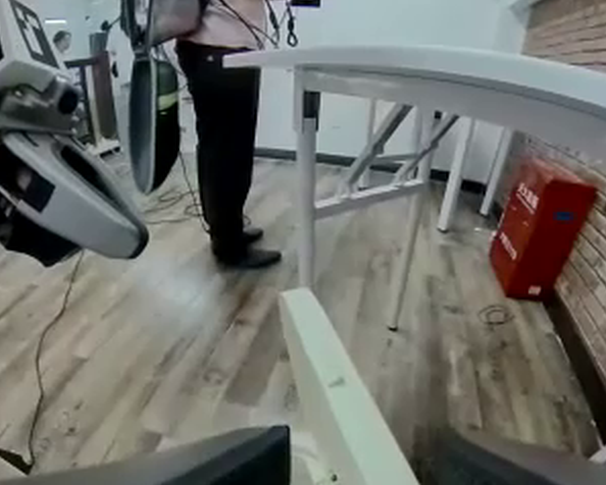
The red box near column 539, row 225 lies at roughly ninety-one centimetres from the camera.
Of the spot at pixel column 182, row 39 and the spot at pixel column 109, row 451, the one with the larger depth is the spot at pixel column 182, row 39.
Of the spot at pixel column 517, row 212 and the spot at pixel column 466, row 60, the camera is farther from the spot at pixel column 517, row 212.
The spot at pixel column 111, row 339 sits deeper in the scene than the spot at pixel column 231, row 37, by thirteen centimetres.
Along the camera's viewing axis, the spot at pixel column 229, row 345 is ninety-three centimetres out.
